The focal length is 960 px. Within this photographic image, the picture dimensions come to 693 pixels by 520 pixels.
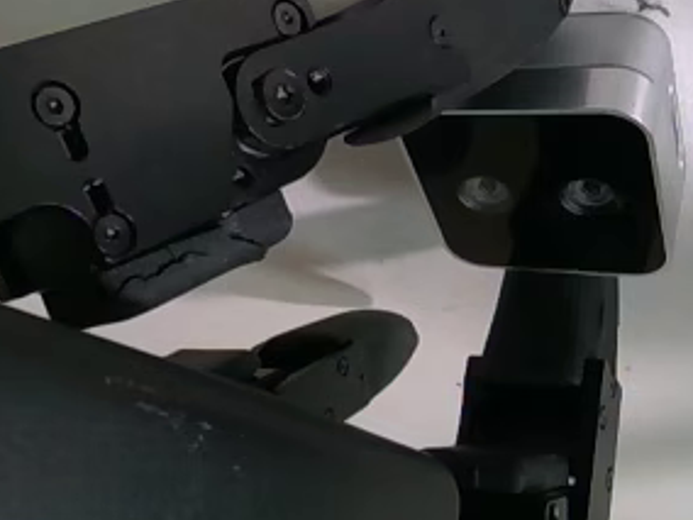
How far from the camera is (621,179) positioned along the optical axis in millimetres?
141

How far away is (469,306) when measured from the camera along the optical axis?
224mm

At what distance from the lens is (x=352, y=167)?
195 millimetres

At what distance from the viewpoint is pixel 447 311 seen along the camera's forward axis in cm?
22.7

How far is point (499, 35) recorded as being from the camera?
12.1cm

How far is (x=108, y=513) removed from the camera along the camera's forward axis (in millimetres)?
65

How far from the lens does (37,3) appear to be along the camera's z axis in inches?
7.74

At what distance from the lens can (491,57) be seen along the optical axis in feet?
0.40

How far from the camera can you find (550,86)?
0.452ft
